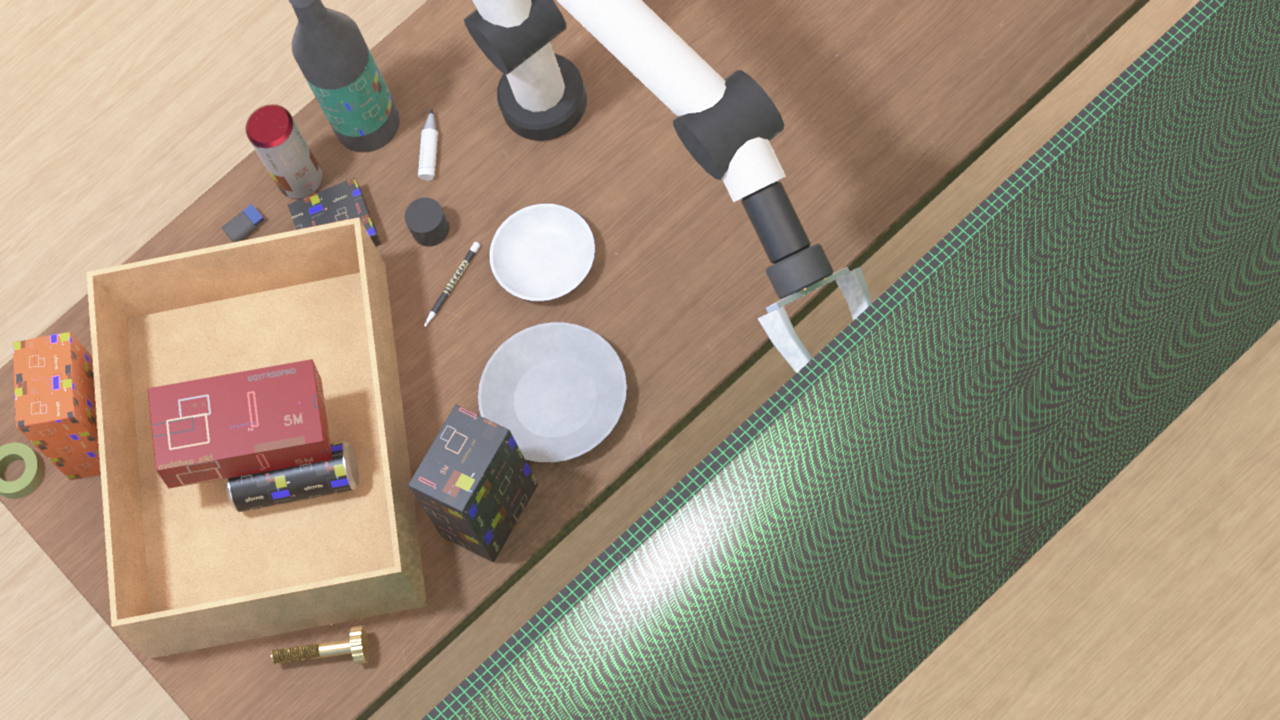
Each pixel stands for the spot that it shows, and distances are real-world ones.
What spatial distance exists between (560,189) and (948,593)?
77.7cm

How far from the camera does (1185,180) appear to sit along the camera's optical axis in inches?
106.70

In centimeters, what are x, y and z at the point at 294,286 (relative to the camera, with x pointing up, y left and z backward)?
(8.1, 38.2, -283.0)

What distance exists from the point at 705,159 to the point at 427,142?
47.6 cm

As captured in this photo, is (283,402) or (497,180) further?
(497,180)

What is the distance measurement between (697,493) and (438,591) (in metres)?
0.48

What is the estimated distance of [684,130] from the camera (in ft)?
8.15

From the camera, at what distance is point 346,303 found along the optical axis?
281.3 cm

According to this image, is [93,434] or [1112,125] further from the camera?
[93,434]

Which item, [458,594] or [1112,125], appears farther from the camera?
[458,594]

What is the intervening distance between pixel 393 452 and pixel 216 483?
229 millimetres

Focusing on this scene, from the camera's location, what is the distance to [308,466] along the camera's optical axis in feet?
8.82

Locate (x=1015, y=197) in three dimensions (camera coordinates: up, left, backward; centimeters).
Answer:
(15.0, -34.6, -236.1)

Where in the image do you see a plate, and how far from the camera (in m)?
(554, 390), 2.739 m

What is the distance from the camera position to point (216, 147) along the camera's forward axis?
3817 millimetres

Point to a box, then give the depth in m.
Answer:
(474, 483), 2.536 m

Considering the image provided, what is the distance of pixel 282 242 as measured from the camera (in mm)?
2732

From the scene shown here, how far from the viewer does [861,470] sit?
259.9 cm

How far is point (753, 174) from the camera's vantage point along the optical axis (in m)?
2.47
